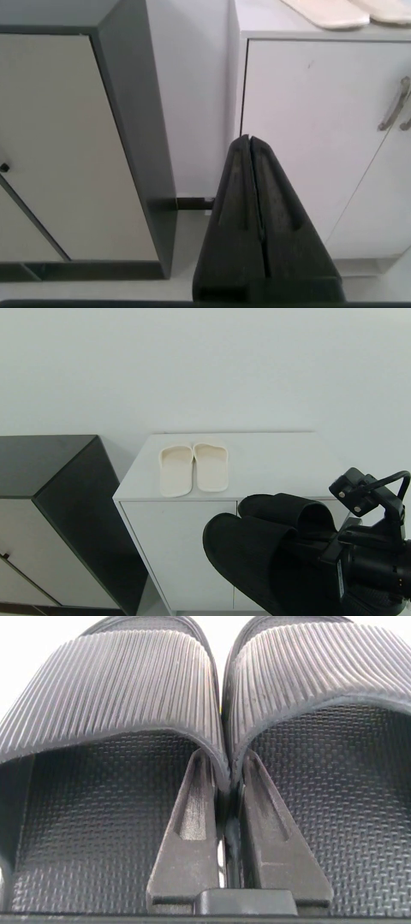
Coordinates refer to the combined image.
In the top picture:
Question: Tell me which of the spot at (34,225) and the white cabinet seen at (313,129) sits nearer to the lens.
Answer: The white cabinet seen at (313,129) is the nearer one.

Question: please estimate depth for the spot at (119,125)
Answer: It's about 411 mm away.

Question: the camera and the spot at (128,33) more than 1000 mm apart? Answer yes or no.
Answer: No.

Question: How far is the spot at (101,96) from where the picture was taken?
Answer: I'd estimate 378 mm.

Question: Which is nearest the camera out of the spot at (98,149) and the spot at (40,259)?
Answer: The spot at (98,149), I think.

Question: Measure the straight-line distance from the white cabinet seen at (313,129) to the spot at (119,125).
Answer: Around 282 mm, point to point.

